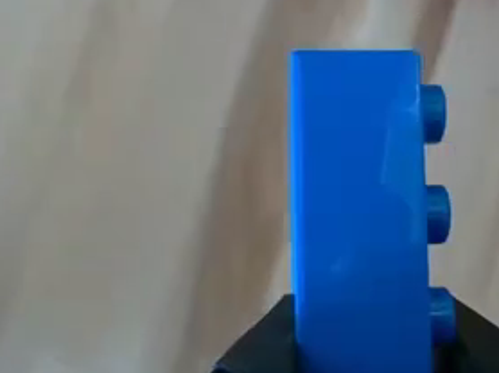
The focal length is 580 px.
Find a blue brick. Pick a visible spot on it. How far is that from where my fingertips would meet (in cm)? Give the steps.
Where the fingertips would meet: pixel (370, 327), depth ≈ 11.0 cm
Blue brick: pixel (359, 345), depth ≈ 8.3 cm
Ahead = object depth − fingertip depth = 8.3 − 11.0 = -2.7 cm
Right of the fingertips ≈ -0.4 cm
Down from the fingertips ≈ -0.2 cm
Straight-line distance = √(ahead² + right² + down²) = √((-2.7)² + (-0.4)² + (-0.2)²) = 2.7 cm
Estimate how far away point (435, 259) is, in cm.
28.9
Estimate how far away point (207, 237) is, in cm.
27.3
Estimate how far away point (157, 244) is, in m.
0.270
